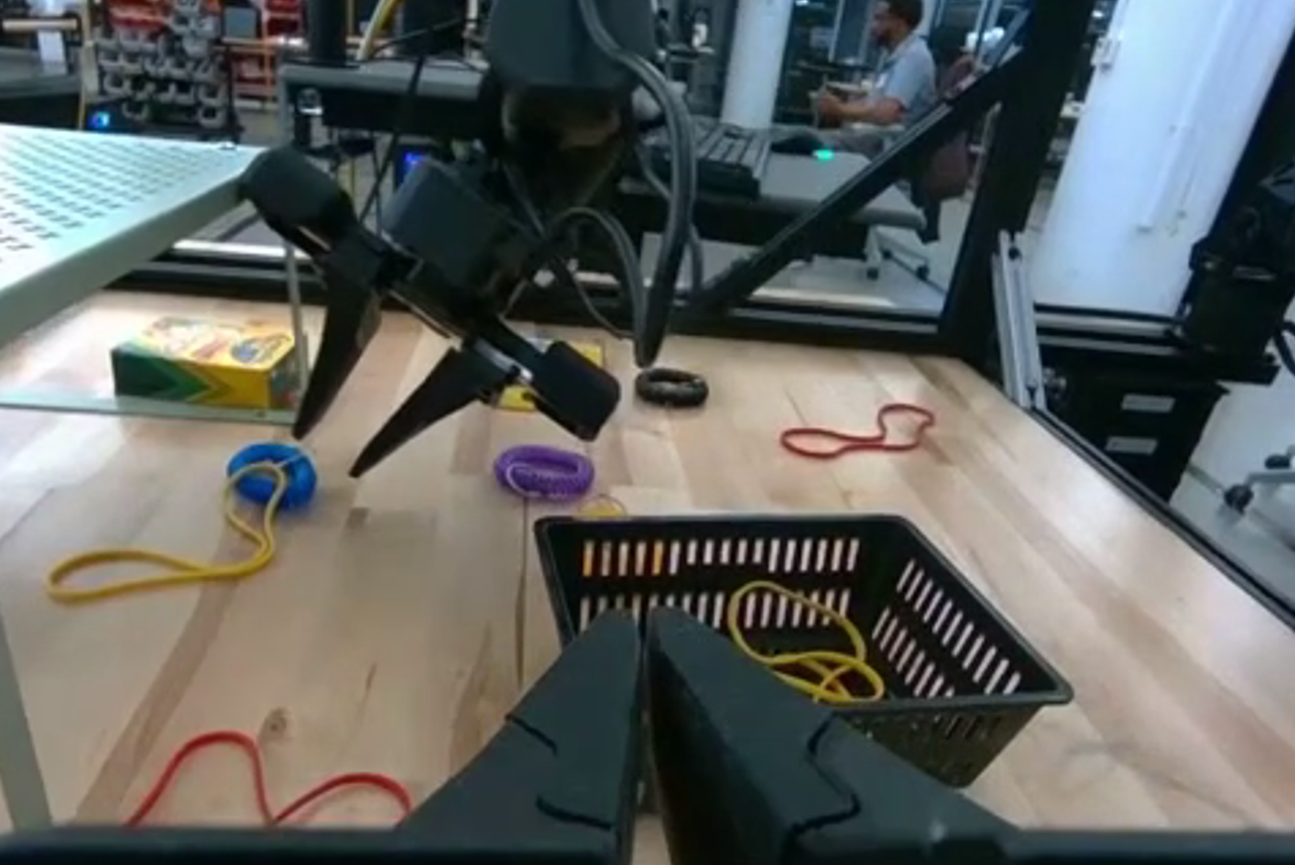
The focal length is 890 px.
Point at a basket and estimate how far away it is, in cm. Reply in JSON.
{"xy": [783, 555], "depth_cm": 36.2}
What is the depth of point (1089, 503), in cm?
52.5
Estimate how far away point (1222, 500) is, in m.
2.952
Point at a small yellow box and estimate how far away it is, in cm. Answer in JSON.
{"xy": [203, 364], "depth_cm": 52.9}
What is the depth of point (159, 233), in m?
0.296
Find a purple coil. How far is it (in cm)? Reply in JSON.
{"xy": [541, 473], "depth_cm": 48.2}
